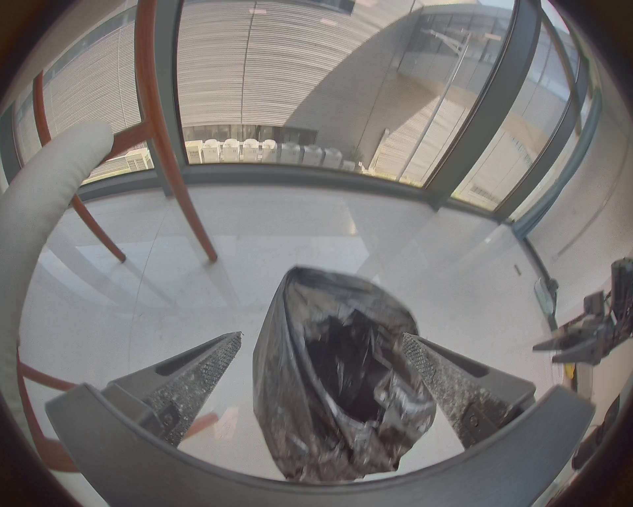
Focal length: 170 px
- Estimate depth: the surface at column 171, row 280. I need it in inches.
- Roughly 15.7 in.
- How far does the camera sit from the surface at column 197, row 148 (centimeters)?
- 59.3 cm from the camera.
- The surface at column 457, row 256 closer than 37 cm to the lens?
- no
